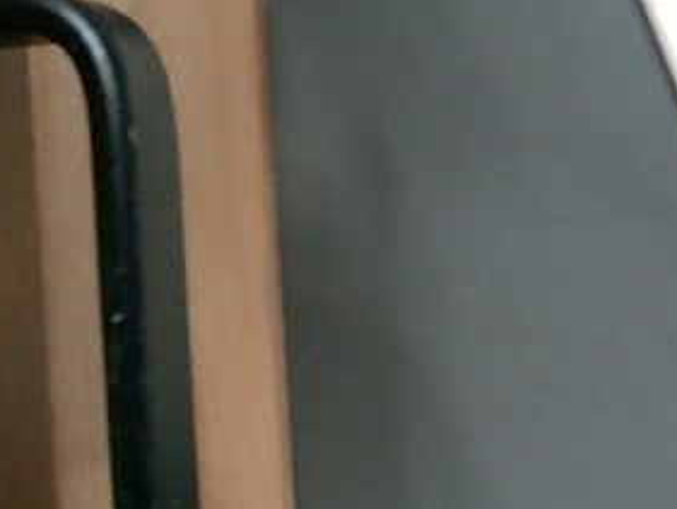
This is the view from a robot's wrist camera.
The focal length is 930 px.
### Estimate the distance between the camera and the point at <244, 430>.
24.6 cm.

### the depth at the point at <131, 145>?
Around 13.8 cm.

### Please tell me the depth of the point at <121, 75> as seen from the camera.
Approximately 14.0 cm.

